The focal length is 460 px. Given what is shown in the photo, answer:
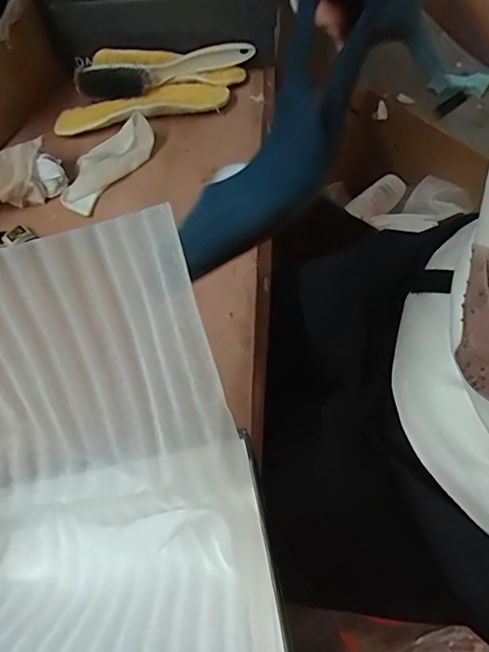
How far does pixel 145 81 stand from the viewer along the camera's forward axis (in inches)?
23.33

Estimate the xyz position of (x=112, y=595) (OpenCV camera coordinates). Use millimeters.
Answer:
(-75, 154, 262)

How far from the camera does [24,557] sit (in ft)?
1.019

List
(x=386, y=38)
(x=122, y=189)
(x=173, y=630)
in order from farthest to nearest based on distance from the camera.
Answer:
1. (x=122, y=189)
2. (x=386, y=38)
3. (x=173, y=630)

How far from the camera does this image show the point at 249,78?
0.615m

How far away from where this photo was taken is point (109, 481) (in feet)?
0.833

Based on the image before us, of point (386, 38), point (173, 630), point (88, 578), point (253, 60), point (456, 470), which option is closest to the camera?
point (173, 630)

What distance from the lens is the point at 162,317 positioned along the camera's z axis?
9.01 inches

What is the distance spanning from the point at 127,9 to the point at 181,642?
26.40 inches

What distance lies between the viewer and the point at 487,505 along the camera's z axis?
0.335 m

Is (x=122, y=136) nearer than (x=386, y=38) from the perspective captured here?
No

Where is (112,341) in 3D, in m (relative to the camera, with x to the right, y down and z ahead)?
(-0.069, 0.008, 0.242)

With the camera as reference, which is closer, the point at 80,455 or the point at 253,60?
the point at 80,455

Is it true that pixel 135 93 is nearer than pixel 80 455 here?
No

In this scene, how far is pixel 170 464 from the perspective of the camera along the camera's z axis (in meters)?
0.247

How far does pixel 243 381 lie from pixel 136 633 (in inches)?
7.84

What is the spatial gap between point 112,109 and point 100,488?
1.666 feet

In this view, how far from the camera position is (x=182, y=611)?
9.35 inches

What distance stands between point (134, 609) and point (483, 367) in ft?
0.815

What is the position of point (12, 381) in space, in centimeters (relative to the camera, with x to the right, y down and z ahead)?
(-12.6, 3.0, 25.1)

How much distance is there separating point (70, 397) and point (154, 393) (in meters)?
0.048

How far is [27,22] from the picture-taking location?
563mm

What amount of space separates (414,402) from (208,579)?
0.221 m
